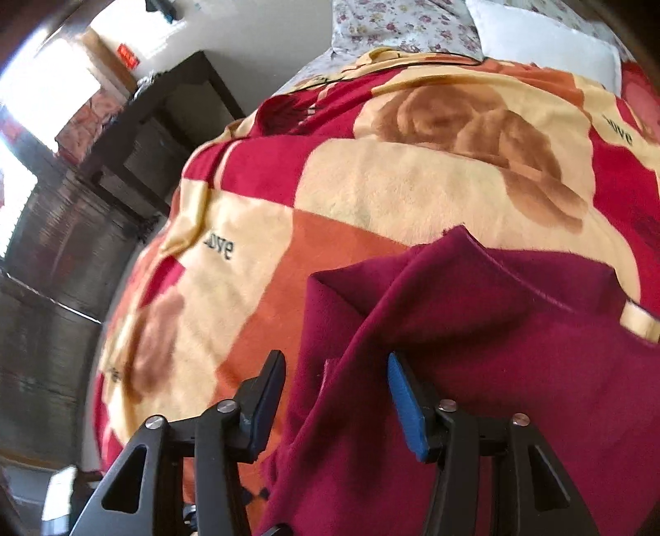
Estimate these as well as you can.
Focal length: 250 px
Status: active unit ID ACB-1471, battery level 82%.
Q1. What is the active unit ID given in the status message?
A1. ACB-1471

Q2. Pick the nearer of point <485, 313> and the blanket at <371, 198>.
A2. Point <485, 313>

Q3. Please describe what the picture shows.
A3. The picture shows two black gripper fingers over a bed covered with a patterned orange, red and cream blanket and a maroon cloth, with dark furniture in the background.

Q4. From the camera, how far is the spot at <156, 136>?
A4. 1391 mm

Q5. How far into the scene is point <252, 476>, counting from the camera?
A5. 146 mm

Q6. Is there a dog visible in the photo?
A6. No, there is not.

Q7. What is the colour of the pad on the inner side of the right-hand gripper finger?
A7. The pad is blue.

